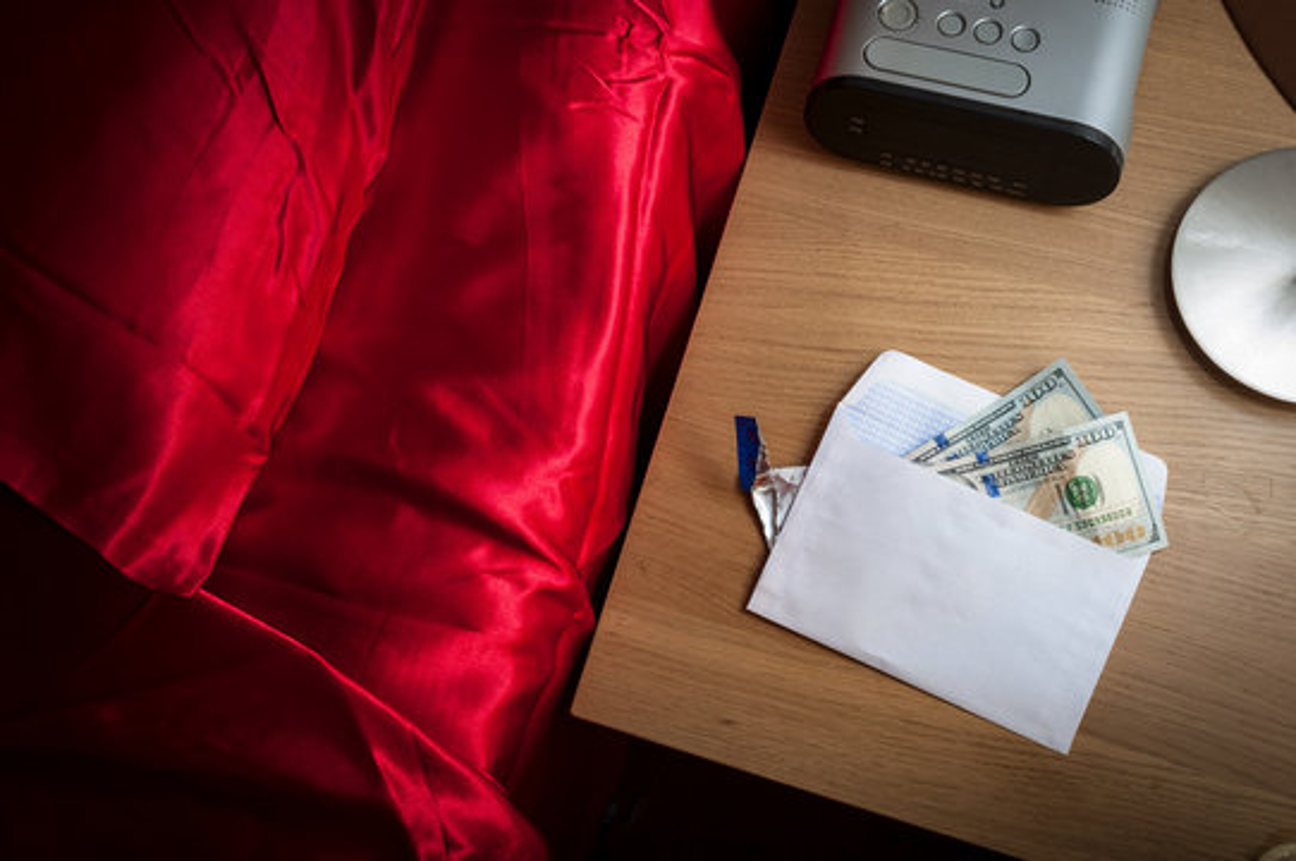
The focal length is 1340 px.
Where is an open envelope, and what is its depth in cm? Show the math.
Pixel: (945, 575)
Opposite edges: (802, 489), (1098, 675)
Size in pixels = √((1098 − 802)² + (675 − 489)²) = 350 px
Physical size ≈ 16.2 cm
Depth = focal length × physical size ÷ size in pixels = 1340 × 16.2 ÷ 350 = 62.0 cm
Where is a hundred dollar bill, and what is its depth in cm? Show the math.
Pixel: (1074, 484)
Opposite edges: (933, 465), (1156, 508)
Size in pixels = √((1156 − 933)² + (508 − 465)²) = 227 px
Physical size ≈ 10.6 cm
Depth = focal length × physical size ÷ size in pixels = 1340 × 10.6 ÷ 227 = 62.6 cm
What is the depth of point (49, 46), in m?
0.52
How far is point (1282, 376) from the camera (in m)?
0.62
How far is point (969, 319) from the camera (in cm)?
65.9
